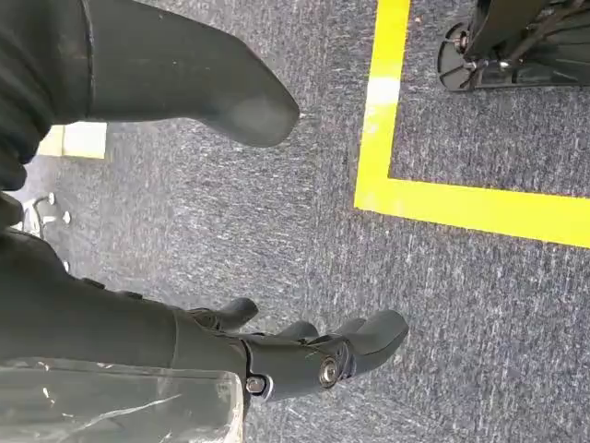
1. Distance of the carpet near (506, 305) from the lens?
541 mm
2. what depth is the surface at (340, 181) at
724 mm
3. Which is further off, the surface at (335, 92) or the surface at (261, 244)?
the surface at (261, 244)
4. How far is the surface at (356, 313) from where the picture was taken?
704 mm
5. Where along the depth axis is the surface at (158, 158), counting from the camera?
1134 mm
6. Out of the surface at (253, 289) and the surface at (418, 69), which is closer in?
the surface at (418, 69)
